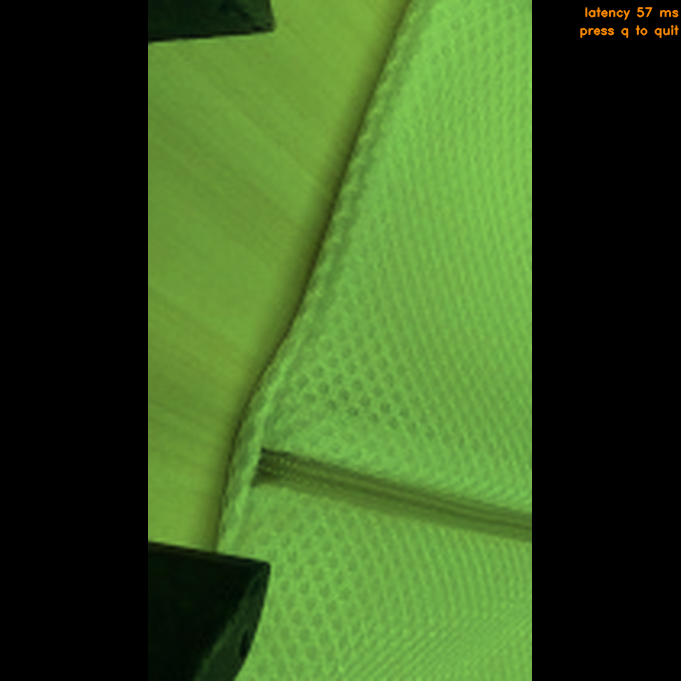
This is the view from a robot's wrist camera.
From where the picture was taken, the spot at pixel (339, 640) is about 7.3 inches away.
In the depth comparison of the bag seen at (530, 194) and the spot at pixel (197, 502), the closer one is the spot at pixel (197, 502).
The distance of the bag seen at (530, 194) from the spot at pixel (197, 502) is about 4.7 inches.
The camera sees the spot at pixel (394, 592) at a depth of 7.6 inches.
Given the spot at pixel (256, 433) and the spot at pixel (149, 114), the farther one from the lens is the spot at pixel (256, 433).
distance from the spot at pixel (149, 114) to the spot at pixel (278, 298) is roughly 1.9 inches
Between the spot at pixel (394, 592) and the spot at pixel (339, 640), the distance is 0.7 inches.
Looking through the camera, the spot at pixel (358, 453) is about 7.0 inches away.
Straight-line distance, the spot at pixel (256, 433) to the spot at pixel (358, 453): 1.3 inches.
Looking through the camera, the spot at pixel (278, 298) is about 6.2 inches away.
